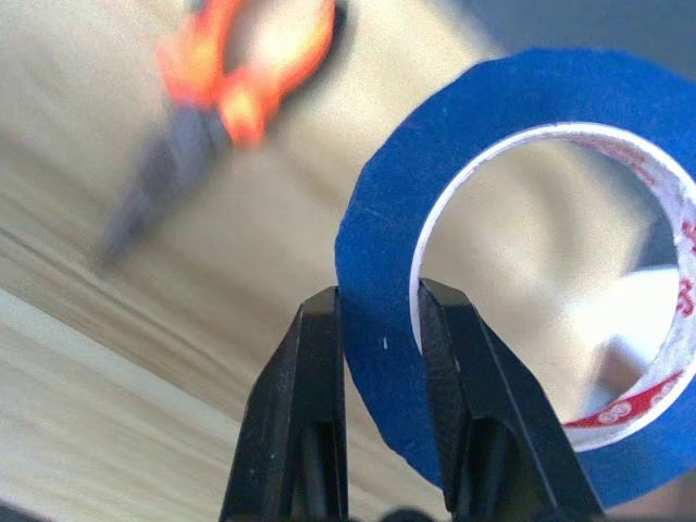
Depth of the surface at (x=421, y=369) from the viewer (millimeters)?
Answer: 97 mm
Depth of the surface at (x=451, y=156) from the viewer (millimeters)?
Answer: 102 mm
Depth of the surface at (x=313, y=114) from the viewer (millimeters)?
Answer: 188 mm
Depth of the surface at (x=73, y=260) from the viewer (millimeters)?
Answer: 152 mm
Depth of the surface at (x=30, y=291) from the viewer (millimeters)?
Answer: 147 mm
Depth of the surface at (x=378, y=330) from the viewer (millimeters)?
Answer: 98 mm
